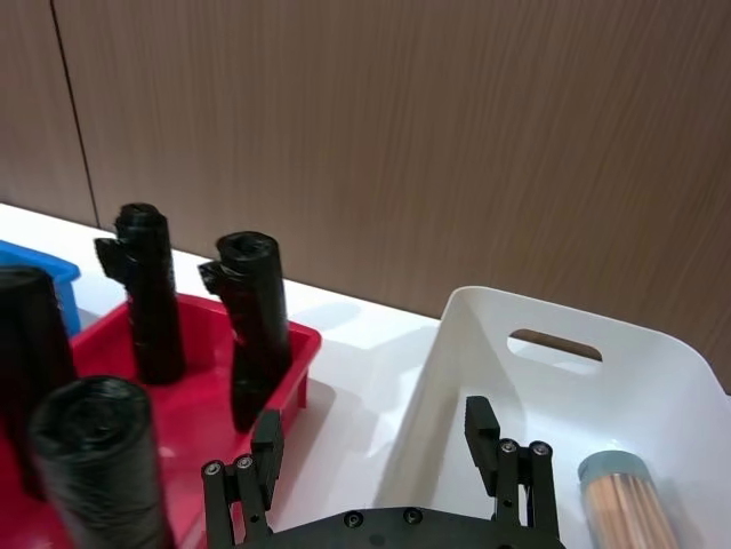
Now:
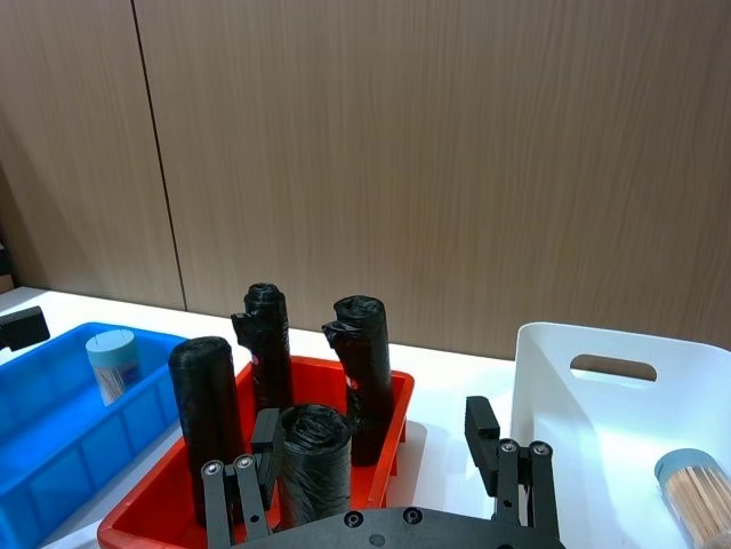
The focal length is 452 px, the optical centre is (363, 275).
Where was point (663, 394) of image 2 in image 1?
[607, 382]
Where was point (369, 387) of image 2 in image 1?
[257, 344]
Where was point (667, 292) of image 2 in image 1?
[634, 266]
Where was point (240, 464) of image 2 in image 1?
on the gripper
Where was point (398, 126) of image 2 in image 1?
[346, 24]
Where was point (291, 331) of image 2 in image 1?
hidden
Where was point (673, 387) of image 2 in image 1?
[618, 376]
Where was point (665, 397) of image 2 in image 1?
[608, 386]
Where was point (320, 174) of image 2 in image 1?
[251, 78]
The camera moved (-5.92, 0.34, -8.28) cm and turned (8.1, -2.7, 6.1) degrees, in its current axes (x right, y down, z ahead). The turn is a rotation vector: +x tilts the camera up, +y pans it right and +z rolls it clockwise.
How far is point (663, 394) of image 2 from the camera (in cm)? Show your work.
Same point in image 1: (607, 382)
Lens distortion: small
Corrected for the turn = (607, 382) rotated by (-8.1, 2.7, -6.1) degrees = (661, 426)
Shift in y = 426 − 394 = 32 px
Pixels from centre = 426 − 275 = 151 px
Depth = (focal length × move down − pixels from centre × move ahead) / shift = (452 × 0.34 − 151 × (-8.28)) / 32 = (153.68 − (-1250.28)) / 32 = 1403.96 / 32 = 43.9 cm
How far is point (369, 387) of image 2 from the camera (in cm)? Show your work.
Same point in image 1: (257, 344)
Lens distortion: small
Corrected for the turn = (257, 344) rotated by (-8.1, 2.7, -6.1) degrees = (288, 420)
Shift in x = 288 − 369 = -81 px
Pixels from centre = 288 − 363 = -75 px
Depth = (focal length × move right − pixels from centre × move ahead) / shift = (452 × (-5.92) − (-75) × (-8.28)) / (-81) = (-2675.84 − 621) / (-81) = -3296.84 / (-81) = 40.7 cm
